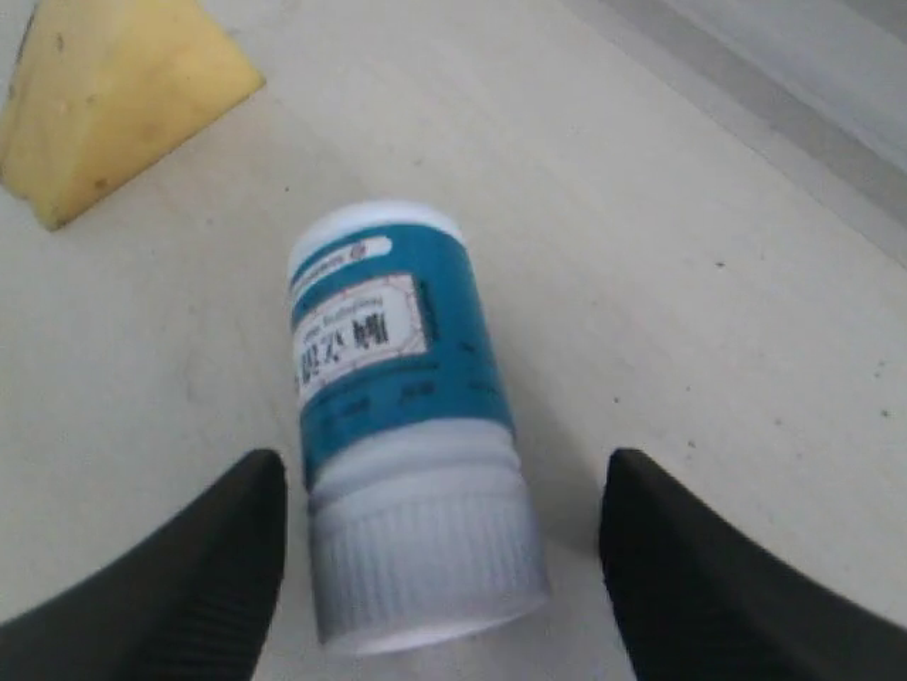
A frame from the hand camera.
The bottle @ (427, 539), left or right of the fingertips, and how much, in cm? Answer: left: 0.3 cm
